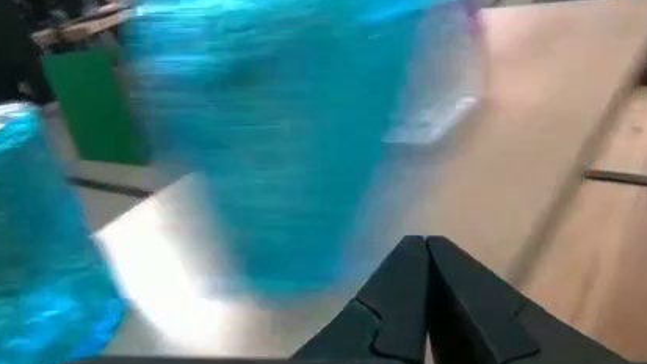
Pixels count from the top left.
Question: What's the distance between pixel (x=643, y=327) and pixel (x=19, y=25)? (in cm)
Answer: 440.6 cm.

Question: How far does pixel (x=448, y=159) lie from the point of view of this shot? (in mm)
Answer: 209 mm.

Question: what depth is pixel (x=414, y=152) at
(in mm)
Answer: 223 mm.

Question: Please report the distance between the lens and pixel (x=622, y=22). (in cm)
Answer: 27.4 cm.

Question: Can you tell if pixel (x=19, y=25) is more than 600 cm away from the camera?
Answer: No.

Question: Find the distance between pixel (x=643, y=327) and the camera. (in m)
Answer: 0.270 m.

